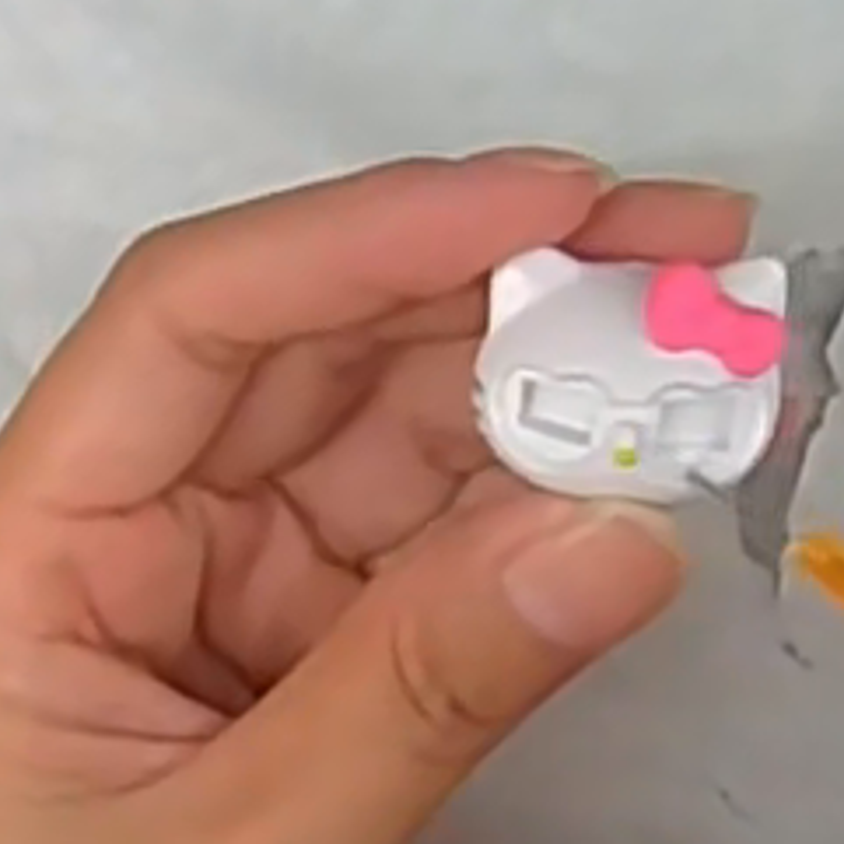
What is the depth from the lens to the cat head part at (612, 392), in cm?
16.8
